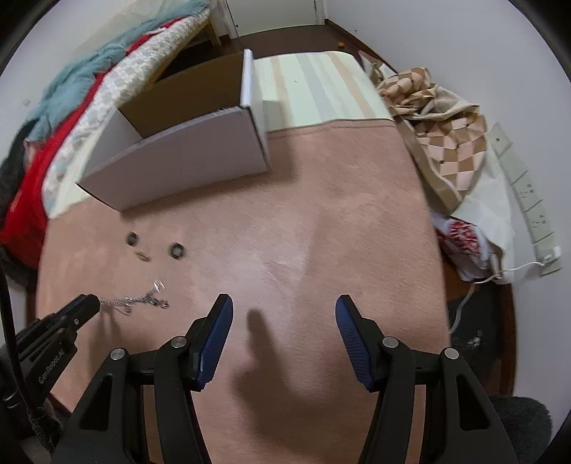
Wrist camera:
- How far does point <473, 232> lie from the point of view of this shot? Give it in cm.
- approx. 36.8 cm
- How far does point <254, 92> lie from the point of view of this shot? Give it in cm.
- approx. 13.9 cm
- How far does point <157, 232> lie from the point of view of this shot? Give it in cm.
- approx. 17.7 cm
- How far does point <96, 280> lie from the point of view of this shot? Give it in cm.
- approx. 17.3 cm
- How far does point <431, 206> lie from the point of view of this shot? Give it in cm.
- approx. 51.2 cm
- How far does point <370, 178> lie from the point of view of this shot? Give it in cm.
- approx. 16.4 cm
